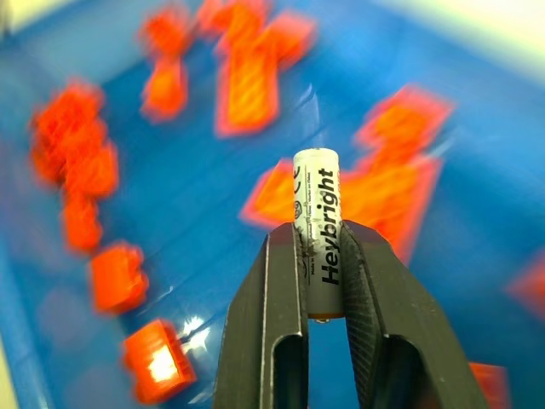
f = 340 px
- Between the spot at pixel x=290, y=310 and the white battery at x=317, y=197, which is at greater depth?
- The white battery at x=317, y=197.
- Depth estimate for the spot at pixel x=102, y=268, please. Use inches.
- About 6.8 inches.
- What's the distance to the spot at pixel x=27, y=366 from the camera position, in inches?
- About 5.6 inches.
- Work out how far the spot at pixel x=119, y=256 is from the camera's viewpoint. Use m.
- About 0.176 meters.
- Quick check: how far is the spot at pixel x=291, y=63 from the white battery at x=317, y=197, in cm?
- About 16.4 centimeters.
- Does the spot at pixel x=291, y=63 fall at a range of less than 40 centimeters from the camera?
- Yes.
